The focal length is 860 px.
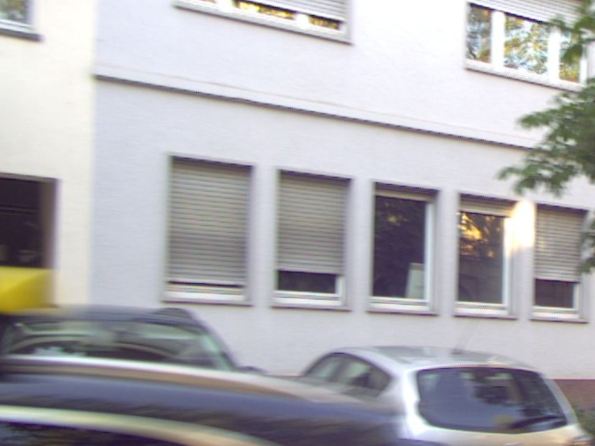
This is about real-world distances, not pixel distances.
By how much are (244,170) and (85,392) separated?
1010 centimetres

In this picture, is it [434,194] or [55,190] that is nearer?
[55,190]

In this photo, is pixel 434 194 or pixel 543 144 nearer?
pixel 543 144

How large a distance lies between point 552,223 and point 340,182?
3586 millimetres

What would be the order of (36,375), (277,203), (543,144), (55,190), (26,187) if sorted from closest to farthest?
(36,375) < (543,144) < (55,190) < (277,203) < (26,187)

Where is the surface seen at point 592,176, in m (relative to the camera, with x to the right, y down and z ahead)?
(2.55, -0.41, 7.29)

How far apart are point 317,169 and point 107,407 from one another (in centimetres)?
1029

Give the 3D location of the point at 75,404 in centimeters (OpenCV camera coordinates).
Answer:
(-38, 30, 156)

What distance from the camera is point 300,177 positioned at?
11894mm

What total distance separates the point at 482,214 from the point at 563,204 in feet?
4.40

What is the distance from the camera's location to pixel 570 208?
13361mm

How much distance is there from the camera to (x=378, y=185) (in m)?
12.3

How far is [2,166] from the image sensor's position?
1060 cm

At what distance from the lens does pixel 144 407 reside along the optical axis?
1.60 m

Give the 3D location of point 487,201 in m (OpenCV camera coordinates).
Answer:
(2.85, -0.32, 12.84)

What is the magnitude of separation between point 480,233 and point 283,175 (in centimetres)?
367

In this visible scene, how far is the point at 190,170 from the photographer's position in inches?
450

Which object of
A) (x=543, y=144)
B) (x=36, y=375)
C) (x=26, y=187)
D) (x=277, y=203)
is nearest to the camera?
(x=36, y=375)

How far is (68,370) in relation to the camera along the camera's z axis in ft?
5.24

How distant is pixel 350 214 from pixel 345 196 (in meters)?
0.23

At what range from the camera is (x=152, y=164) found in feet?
36.5

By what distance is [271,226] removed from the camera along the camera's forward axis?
1168 centimetres

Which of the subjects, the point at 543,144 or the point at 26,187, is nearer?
the point at 543,144
